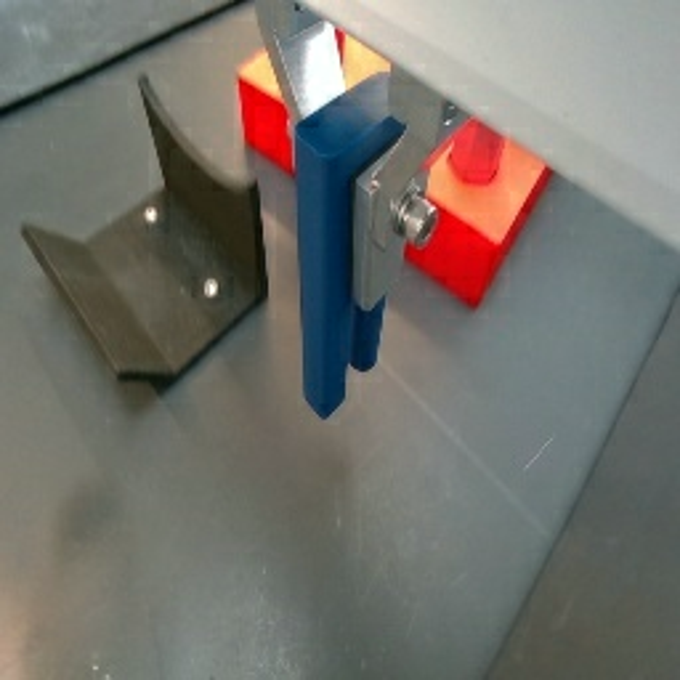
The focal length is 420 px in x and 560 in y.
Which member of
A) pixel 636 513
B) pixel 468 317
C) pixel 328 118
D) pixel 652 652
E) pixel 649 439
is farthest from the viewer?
pixel 468 317

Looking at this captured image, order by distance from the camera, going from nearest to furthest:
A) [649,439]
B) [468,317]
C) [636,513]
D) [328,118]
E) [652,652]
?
[328,118], [652,652], [636,513], [649,439], [468,317]

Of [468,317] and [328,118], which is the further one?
[468,317]

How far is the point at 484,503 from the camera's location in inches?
9.17

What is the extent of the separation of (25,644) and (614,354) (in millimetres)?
364

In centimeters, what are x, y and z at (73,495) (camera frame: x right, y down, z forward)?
(-14.3, 6.4, 22.6)

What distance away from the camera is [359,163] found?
11.6cm

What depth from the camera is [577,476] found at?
0.242 metres

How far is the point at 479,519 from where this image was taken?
0.229 meters

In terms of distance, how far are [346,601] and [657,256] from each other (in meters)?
0.313

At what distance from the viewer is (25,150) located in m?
0.355

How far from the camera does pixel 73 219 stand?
32.0 centimetres

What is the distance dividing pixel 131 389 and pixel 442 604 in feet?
0.665

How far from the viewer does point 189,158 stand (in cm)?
27.2

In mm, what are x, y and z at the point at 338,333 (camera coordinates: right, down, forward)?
(2, -2, 157)

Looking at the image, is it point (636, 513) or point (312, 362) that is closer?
point (312, 362)

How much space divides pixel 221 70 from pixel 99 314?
26.4 cm

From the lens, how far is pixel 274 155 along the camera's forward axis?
0.351 m

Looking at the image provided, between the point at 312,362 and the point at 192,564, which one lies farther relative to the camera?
the point at 192,564

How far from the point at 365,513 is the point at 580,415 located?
14.7 centimetres

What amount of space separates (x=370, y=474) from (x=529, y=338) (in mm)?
137

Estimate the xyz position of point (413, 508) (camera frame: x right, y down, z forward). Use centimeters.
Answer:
(4.5, 7.0, 23.0)

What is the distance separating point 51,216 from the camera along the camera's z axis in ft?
1.053
